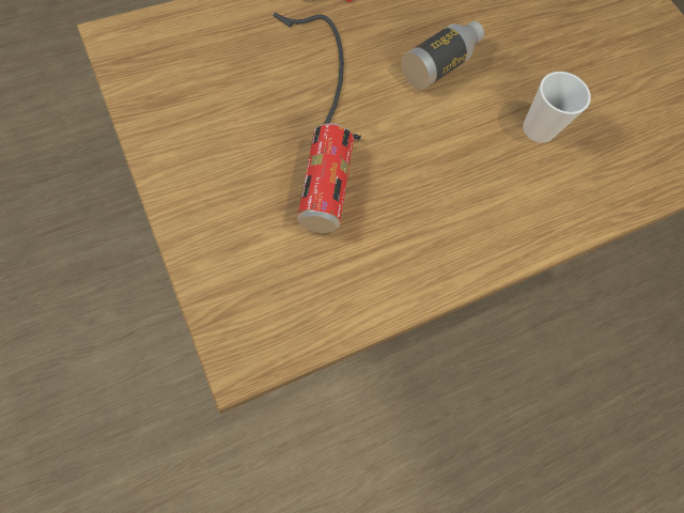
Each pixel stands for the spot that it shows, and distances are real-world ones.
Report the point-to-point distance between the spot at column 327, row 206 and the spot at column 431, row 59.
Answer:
about 27.0 centimeters
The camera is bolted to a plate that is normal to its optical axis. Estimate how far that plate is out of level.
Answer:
about 23°
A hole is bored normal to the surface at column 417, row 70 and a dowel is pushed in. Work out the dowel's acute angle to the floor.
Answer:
about 0°
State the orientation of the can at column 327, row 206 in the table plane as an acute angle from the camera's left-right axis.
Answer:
about 82°
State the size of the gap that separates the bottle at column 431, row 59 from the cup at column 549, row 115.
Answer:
about 11.3 centimeters
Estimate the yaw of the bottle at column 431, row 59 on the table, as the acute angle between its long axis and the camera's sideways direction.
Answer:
about 40°
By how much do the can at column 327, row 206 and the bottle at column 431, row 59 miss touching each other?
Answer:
about 14.3 centimeters
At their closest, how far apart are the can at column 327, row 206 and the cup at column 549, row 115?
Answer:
about 24.7 centimeters
